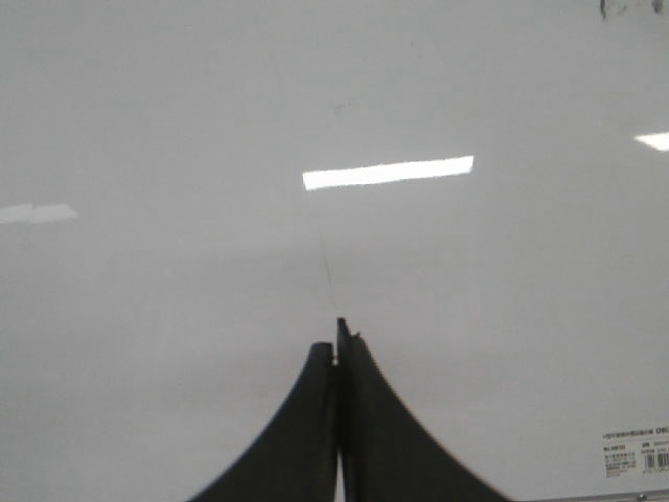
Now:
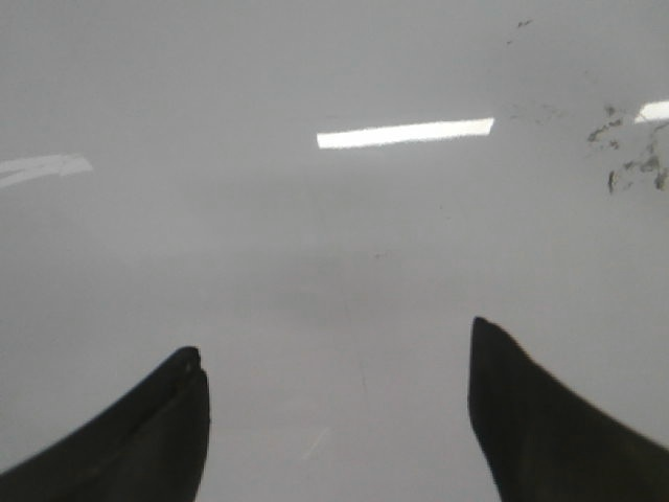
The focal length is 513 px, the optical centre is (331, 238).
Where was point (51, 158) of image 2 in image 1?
out of view
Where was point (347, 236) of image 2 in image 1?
[302, 89]
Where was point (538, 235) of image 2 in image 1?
[522, 76]
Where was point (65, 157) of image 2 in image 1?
out of view
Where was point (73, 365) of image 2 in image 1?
out of view
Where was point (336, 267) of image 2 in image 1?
[290, 125]
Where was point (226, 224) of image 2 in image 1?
[161, 81]
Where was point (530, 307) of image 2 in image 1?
[517, 161]
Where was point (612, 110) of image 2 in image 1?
out of view
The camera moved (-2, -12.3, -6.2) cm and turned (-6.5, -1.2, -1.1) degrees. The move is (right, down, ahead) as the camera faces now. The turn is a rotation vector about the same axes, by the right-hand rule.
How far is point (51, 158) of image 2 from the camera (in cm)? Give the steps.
Same point in image 1: out of view, so can't triangulate
Depth ≈ 37.8 cm
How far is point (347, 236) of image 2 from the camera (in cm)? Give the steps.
Same point in image 1: (302, 89)
Lens distortion: small
With the camera's turn undone = (302, 89) rotated by (6.5, 1.2, 1.1) degrees = (315, 23)
Parallax in y = 23 - 236 = -213 px
Pixels from centre = 23 - 238 = -215 px
Depth = (focal length · move down - pixels from centre · move ahead) / parallax = (513 · (-12.3) - (-215) · (-6.2)) / (-213) = (-6309.9 - 1333) / (-213) = -7642.9 / (-213) = 35.9 cm
